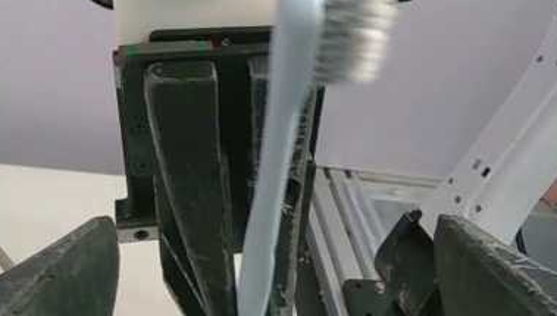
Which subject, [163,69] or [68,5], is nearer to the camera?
[163,69]

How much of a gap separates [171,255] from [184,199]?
48 millimetres

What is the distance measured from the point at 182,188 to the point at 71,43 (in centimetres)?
53.9

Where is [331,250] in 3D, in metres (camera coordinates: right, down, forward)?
(0.057, 0.100, 0.684)

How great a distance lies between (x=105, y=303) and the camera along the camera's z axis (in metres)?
0.134

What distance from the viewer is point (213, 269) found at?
0.678ft

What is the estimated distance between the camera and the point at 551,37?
1.427ft

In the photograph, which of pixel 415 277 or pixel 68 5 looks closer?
pixel 415 277

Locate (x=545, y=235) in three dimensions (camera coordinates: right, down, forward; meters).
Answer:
(0.349, 0.102, 0.820)

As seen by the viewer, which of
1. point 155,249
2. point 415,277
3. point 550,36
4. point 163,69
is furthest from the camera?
point 155,249

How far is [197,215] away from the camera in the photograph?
0.203 m

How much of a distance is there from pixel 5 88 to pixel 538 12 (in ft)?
2.062

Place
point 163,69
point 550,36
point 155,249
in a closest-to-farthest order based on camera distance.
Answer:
point 163,69 → point 550,36 → point 155,249

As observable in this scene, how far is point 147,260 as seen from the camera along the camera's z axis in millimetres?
610

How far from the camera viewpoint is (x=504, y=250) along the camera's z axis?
0.376 ft

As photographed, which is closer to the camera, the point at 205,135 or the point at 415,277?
the point at 205,135

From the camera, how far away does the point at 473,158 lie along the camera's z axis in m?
0.472

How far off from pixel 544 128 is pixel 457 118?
0.399 meters

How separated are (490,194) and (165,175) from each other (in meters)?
0.317

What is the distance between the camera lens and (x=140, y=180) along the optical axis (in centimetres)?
22.9

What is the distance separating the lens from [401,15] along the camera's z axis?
2.397ft

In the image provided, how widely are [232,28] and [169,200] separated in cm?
5.9

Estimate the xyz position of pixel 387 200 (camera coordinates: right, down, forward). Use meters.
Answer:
(0.138, 0.054, 0.799)
